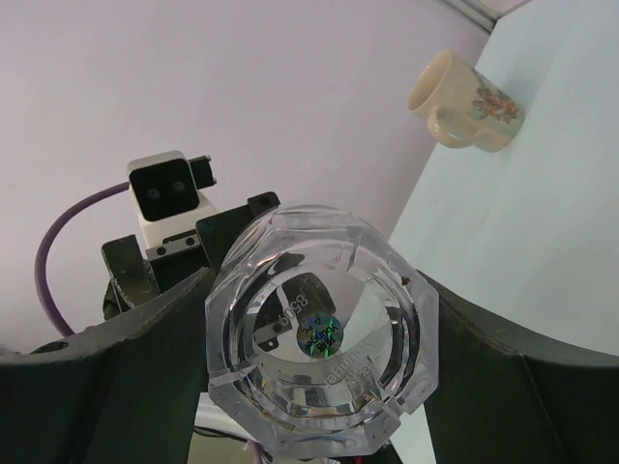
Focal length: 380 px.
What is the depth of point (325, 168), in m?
0.768
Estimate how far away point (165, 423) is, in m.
0.098
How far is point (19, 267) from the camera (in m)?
0.704
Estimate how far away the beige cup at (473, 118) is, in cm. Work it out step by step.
Physical size ≈ 15.6 cm
Endpoints: (420, 76), (506, 145)
Apparent size = √((506 − 420)² + (145 − 76)²) = 110 px
Depth = focal length × physical size ÷ apparent size = 380 × 15.6 ÷ 110 = 53.9 cm
